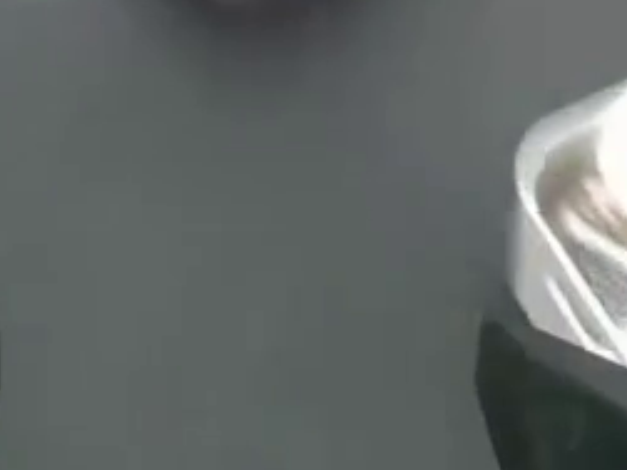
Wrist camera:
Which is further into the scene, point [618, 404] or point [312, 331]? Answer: point [312, 331]
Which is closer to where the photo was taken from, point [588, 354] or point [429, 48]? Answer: point [588, 354]
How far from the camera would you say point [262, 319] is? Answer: 33.9 centimetres
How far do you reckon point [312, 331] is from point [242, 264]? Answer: 4.2 centimetres
